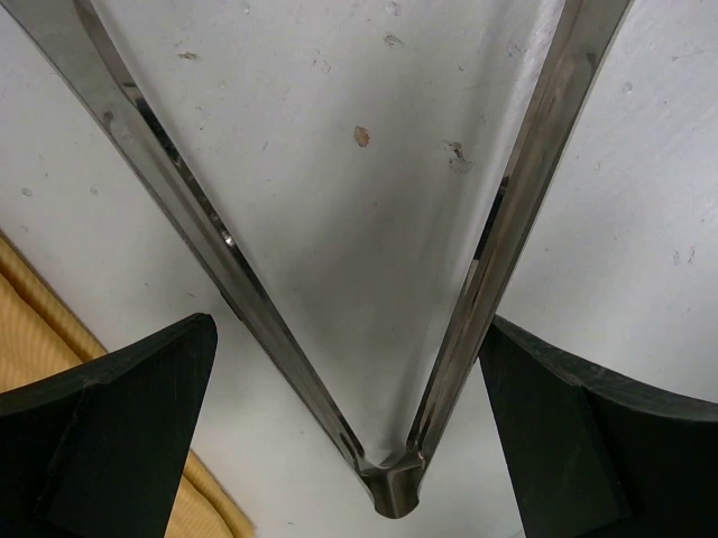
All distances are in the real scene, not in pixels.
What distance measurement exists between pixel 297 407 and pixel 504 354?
0.322 ft

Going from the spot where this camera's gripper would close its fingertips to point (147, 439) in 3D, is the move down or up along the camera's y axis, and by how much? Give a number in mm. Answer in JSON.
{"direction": "down", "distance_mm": 23}

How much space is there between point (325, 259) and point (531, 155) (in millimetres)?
68

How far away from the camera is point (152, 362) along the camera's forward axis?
0.352ft

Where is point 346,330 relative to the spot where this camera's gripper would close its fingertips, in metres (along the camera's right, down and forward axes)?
(0.000, 0.004, 0.010)

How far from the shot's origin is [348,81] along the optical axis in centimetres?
11.0

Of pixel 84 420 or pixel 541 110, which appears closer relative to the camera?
pixel 84 420

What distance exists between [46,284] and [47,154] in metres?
0.048

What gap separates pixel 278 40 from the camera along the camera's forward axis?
104 mm

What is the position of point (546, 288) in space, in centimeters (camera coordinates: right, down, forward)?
(6.3, 0.5, 15.0)

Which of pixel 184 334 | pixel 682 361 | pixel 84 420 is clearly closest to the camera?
pixel 84 420

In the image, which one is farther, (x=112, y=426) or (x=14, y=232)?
(x=14, y=232)

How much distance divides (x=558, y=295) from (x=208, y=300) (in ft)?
0.397

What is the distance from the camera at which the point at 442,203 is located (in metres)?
0.130

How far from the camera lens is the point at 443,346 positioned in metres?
0.163

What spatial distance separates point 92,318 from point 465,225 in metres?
0.132

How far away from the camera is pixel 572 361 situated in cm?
9.8

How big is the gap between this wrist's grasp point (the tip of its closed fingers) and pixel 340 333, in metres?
0.013

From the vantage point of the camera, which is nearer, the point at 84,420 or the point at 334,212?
the point at 84,420

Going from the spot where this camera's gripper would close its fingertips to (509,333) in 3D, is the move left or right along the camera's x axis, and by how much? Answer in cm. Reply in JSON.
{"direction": "right", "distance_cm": 4.7}

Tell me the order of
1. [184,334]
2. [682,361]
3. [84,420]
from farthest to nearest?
[682,361], [184,334], [84,420]

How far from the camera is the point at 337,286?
0.148 m

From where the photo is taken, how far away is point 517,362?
4.40 inches

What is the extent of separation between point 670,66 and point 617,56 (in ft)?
0.047

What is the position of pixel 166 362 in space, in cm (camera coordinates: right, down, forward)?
(-5.1, 2.3, 11.5)

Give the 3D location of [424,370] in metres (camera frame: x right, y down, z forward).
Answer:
(0.025, 0.038, 0.173)

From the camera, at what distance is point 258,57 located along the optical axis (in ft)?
0.349
